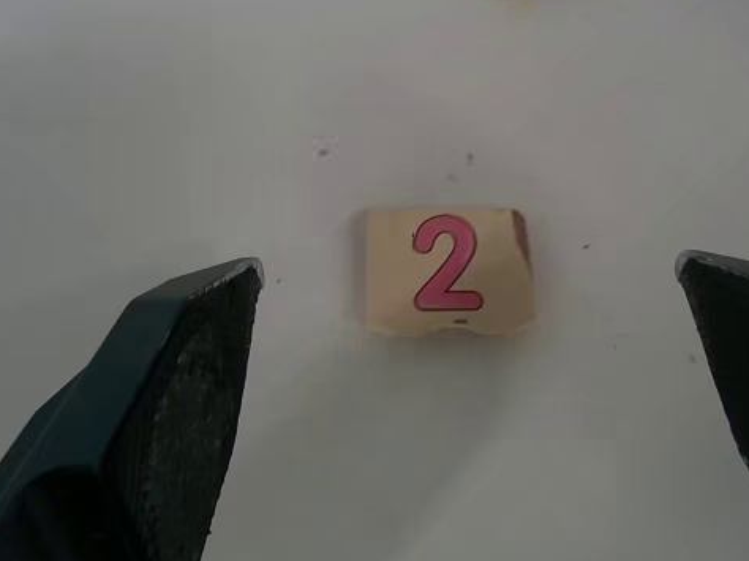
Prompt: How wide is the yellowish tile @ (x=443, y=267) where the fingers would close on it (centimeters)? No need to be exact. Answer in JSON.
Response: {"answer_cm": 3}

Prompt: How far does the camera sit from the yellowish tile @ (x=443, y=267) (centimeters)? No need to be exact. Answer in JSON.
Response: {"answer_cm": 12}

